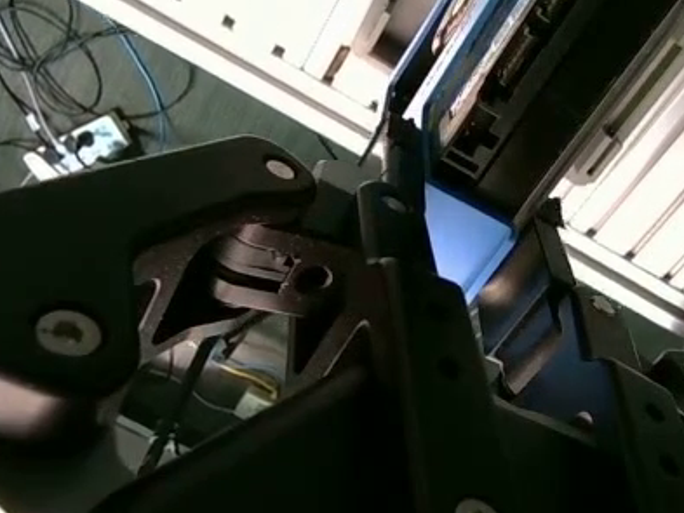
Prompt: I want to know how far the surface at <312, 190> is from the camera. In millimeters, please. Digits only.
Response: 112

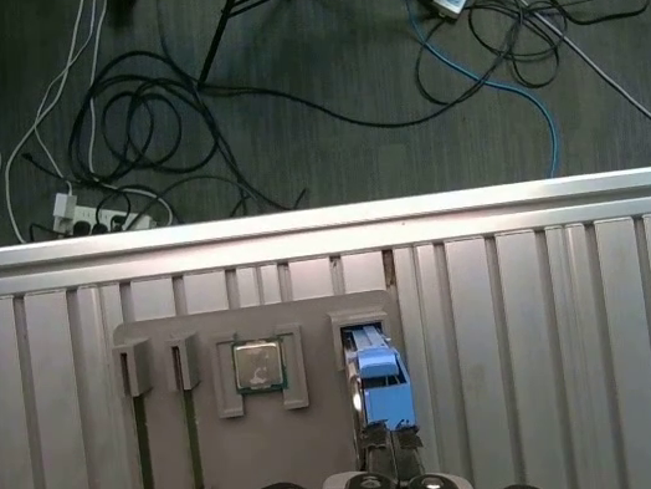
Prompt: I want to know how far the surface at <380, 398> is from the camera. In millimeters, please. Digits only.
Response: 209

